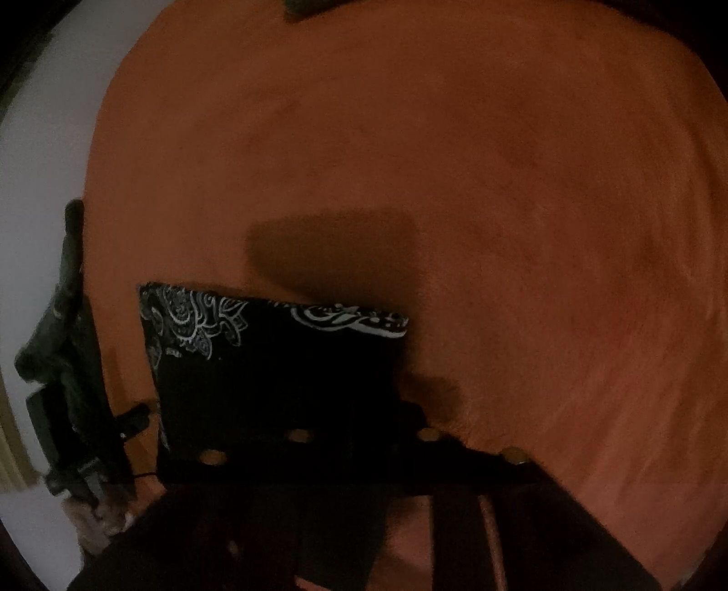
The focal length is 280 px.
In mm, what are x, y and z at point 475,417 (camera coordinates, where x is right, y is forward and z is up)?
(59, 131, -57)

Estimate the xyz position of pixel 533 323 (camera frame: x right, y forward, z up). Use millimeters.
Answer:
(82, 117, -8)

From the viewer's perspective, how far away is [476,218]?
0.120 meters

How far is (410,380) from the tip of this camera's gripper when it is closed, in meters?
0.025

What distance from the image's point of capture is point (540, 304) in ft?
0.378

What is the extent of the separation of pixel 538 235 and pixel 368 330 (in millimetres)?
96

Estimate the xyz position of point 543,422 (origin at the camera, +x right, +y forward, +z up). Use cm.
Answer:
(9.7, 11.9, -6.2)

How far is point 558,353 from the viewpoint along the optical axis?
0.374 ft

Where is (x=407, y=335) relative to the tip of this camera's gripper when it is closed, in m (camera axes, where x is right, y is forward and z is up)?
(0.020, 0.007, 0.023)

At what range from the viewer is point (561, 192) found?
105 millimetres

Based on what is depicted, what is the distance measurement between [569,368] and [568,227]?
0.233 ft

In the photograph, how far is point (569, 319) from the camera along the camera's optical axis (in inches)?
4.36

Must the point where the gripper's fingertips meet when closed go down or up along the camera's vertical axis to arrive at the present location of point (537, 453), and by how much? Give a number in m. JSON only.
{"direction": "down", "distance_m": 0.047}

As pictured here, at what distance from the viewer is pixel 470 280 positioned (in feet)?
0.408

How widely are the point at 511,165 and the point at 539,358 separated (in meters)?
0.097

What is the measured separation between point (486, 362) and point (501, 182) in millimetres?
88

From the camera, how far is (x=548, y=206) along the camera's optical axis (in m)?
0.108

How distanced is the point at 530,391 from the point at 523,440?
31 millimetres

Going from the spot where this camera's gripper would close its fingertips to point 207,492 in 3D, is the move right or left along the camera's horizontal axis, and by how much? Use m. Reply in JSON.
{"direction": "left", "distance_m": 0.043}

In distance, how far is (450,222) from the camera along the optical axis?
123 mm

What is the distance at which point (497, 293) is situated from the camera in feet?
0.397

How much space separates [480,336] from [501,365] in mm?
19
